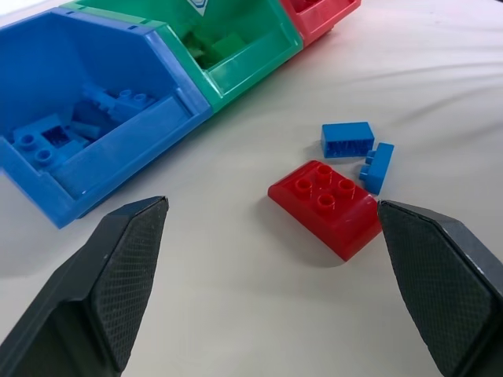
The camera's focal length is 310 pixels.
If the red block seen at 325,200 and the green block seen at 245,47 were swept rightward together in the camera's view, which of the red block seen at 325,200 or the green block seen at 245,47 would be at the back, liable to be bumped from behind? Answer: the green block
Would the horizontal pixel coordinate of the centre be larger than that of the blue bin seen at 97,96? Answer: yes
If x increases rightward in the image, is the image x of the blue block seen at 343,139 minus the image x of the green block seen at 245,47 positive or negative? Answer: positive
